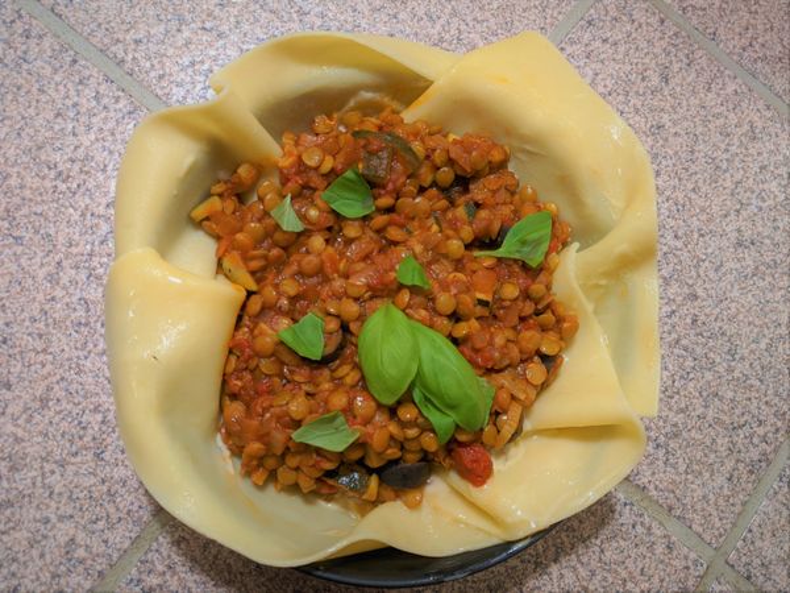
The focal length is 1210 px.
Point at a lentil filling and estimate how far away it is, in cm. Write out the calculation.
Position in the image: (361, 280)
Opposite edges: (329, 493), (424, 121)
Span in pixels = √((424 - 329)² + (493 - 121)²) = 384 px
Physical span ≈ 17.7 cm
Distance = focal length × physical span / span in pixels = 1210 × 17.7 / 384 = 55.8 cm
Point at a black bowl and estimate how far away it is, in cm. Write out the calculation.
Position in the image: (414, 565)
Opposite edges: (300, 571), (551, 529)
Span in pixels = √((551 - 300)² + (571 - 529)²) = 254 px
Physical span ≈ 11.6 cm
Distance = focal length × physical span / span in pixels = 1210 × 11.6 / 254 = 55.3 cm
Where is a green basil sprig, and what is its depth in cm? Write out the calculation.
Position in the image: (423, 370)
Opposite edges: (362, 326), (486, 422)
Span in pixels = √((486 - 362)² + (422 - 326)²) = 157 px
Physical span ≈ 6.7 cm
Distance = focal length × physical span / span in pixels = 1210 × 6.7 / 157 = 51.6 cm
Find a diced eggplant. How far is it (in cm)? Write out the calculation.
Position in the image: (393, 144)
Opposite edges: (358, 129), (419, 160)
Span in pixels = √((419 - 358)² + (160 - 129)²) = 68 px
Physical span ≈ 3.1 cm
Distance = focal length × physical span / span in pixels = 1210 × 3.1 / 68 = 55.2 cm
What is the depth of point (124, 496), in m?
0.612
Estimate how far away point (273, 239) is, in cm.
56.2
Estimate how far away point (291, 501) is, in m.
0.574
